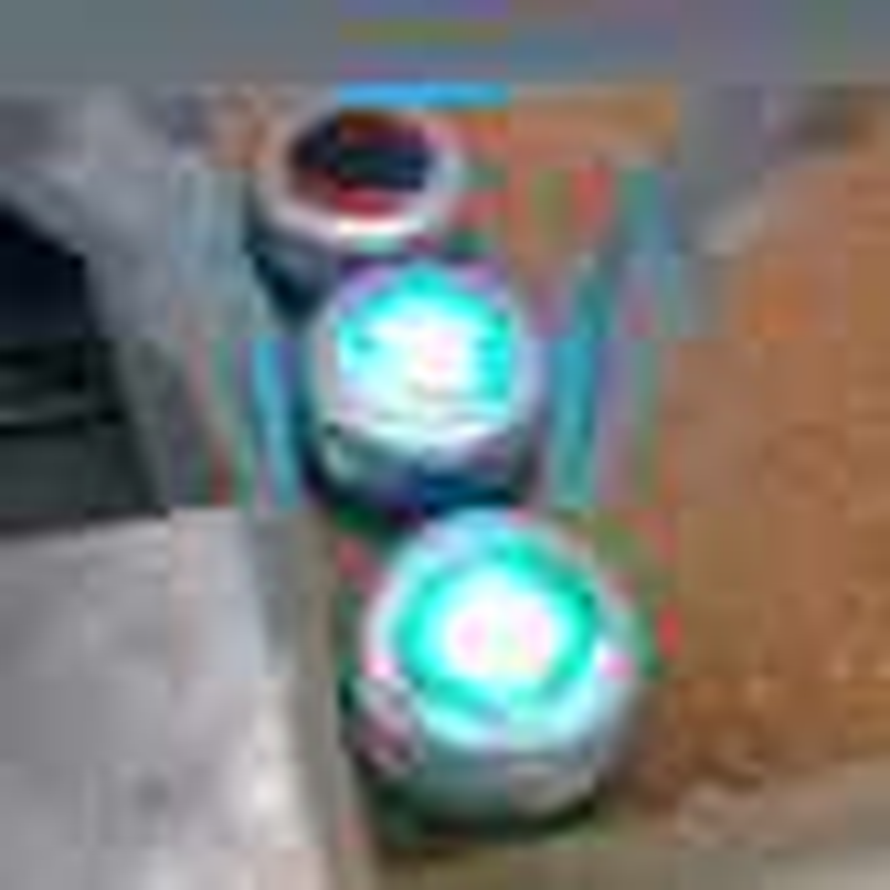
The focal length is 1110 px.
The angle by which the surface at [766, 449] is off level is 0 degrees.
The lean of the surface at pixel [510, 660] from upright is 82 degrees.
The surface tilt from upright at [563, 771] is 25 degrees.
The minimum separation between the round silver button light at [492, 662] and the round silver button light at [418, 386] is 0.6 inches.
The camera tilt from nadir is 35 degrees.
